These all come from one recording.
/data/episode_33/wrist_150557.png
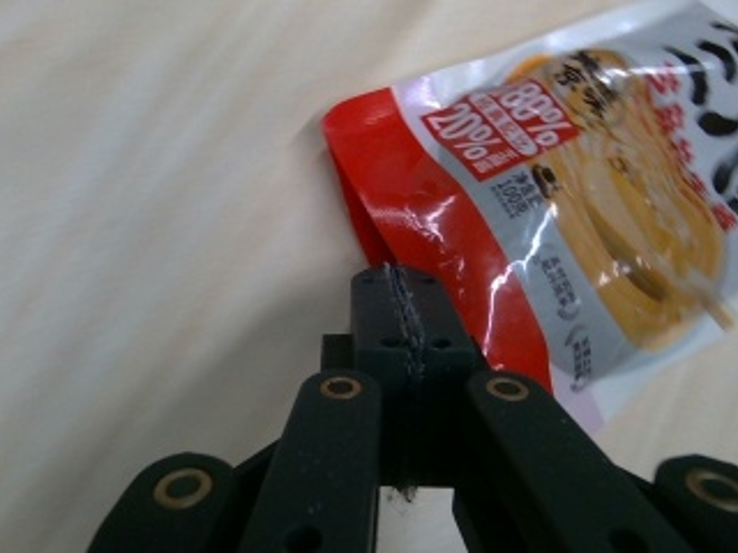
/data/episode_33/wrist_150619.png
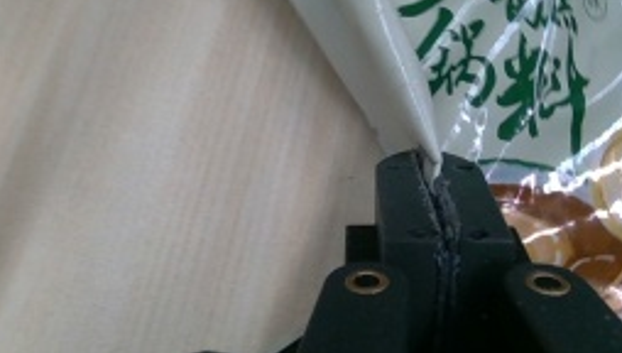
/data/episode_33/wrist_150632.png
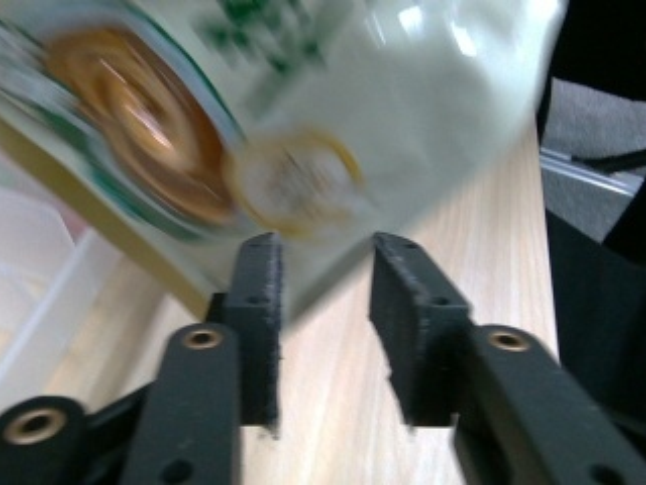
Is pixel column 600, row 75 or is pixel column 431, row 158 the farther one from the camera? Pixel column 600, row 75
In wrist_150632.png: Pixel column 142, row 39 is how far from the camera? 11.5 centimetres
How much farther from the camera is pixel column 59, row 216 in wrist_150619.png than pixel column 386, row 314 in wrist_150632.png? 2.8 centimetres
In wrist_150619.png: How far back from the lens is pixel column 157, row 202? 12.3 centimetres
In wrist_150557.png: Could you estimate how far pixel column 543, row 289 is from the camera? 10.3 centimetres
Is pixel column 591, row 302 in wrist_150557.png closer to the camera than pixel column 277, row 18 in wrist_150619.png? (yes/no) Yes
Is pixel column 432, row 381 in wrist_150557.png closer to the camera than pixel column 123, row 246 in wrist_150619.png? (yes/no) Yes
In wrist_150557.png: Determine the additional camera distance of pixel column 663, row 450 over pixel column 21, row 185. 3.1 centimetres
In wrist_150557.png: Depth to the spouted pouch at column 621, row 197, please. 12.7 centimetres
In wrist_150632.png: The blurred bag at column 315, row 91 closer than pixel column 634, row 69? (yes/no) Yes
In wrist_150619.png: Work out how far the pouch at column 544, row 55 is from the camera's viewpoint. 12.1 centimetres
